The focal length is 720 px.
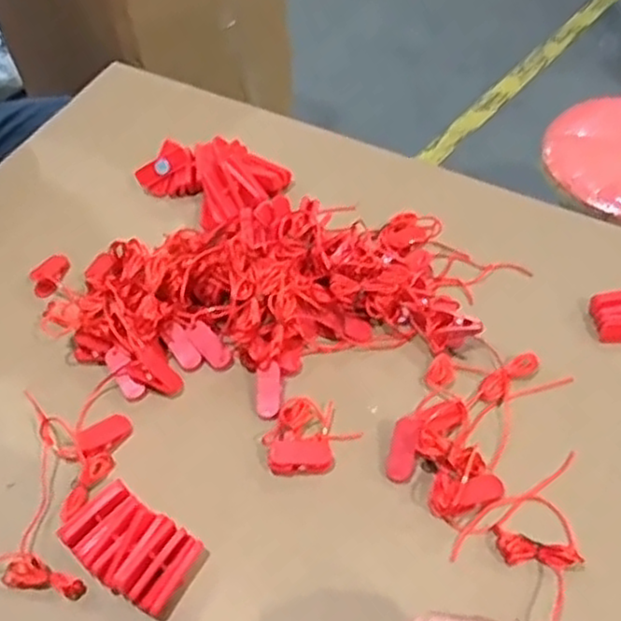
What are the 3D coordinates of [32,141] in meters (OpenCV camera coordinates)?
(-0.323, -0.196, 0.840)

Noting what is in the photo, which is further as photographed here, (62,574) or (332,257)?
(332,257)

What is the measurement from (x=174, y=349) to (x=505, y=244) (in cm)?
34.1

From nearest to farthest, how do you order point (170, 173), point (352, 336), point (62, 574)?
1. point (62, 574)
2. point (352, 336)
3. point (170, 173)

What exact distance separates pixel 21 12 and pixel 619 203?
89.1cm

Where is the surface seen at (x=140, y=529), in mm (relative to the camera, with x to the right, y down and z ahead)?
(-126, 163, 528)

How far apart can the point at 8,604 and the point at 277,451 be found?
22.7cm

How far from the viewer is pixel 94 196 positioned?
78.0 centimetres

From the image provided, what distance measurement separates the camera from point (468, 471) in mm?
556

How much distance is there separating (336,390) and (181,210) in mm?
284

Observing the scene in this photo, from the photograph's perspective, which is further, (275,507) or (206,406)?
(206,406)

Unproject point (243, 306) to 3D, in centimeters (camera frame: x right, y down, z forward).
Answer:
(-5.9, -0.3, 62.9)

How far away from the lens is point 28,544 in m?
0.54

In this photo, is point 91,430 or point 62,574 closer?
point 62,574

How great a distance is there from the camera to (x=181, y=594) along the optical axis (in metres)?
0.52

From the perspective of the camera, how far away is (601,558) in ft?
2.11

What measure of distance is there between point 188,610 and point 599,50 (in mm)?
1615

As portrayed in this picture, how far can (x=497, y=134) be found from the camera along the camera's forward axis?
158.4cm

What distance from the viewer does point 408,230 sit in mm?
720

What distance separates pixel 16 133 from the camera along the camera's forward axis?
1.01m

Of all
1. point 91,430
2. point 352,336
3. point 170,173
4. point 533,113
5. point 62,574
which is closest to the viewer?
point 62,574

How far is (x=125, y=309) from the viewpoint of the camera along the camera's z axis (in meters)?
0.63

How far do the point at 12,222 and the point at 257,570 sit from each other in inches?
17.82
